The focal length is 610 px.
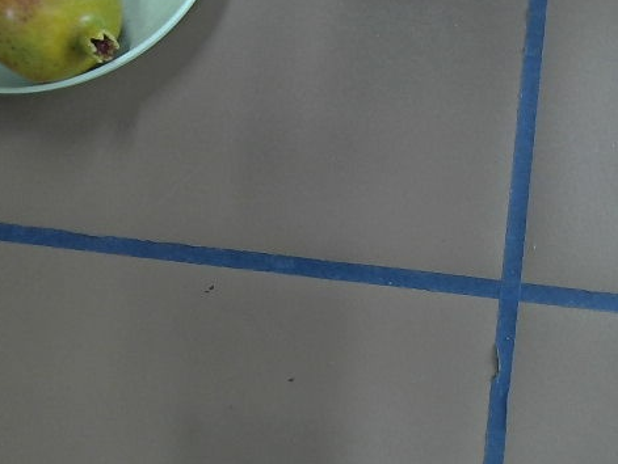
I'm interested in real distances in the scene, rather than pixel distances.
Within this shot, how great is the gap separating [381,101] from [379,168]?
0.122ft

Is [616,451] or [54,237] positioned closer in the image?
[616,451]

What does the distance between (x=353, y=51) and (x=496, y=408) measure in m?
0.21

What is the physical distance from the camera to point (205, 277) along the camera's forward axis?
13.22 inches

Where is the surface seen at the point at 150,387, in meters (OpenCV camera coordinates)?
(-0.085, 0.084, 0.336)

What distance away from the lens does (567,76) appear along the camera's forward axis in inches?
12.61

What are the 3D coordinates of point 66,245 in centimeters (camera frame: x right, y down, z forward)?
(-13.3, 0.7, 34.4)

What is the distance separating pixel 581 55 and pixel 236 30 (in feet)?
0.63

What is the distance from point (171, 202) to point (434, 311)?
6.12 inches

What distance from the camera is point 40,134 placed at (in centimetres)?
34.7

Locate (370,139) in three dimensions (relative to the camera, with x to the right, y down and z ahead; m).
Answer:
(0.034, -0.051, 0.329)

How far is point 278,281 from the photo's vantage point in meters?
0.33

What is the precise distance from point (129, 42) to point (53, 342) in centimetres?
16.8

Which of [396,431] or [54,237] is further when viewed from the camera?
[54,237]

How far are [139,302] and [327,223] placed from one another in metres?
0.11

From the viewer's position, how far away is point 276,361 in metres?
0.33

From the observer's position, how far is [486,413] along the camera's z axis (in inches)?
12.54

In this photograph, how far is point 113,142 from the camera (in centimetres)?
34.3

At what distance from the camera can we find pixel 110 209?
1.121ft

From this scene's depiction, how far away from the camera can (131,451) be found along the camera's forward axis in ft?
1.10
